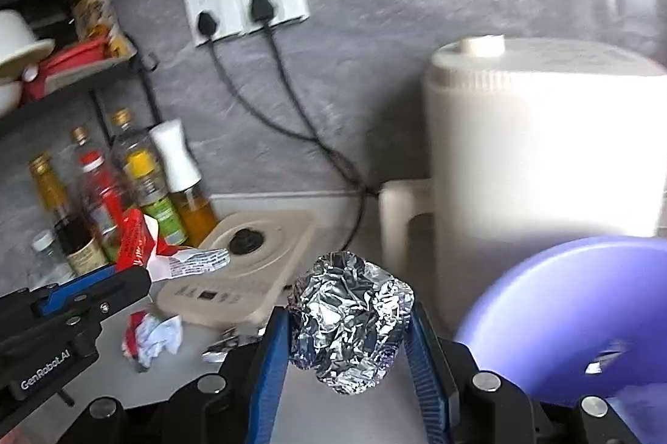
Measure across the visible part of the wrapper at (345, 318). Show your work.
True span ≈ 4.4 cm
Opposite edges: (317, 375), (373, 264)
Apparent span = sqrt((373 - 317)^2 + (375 - 264)^2) = 124 px
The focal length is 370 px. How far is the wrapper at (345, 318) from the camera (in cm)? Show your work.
Distance from the camera = focal length * true span / apparent span = 370 * 4.4 / 124 = 13.1 cm
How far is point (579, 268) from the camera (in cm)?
18.7
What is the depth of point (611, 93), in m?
0.172
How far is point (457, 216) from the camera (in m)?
0.267
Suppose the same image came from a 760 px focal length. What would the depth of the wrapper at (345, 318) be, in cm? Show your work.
Distance from the camera = focal length * true span / apparent span = 760 * 4.4 / 124 = 27.0 cm
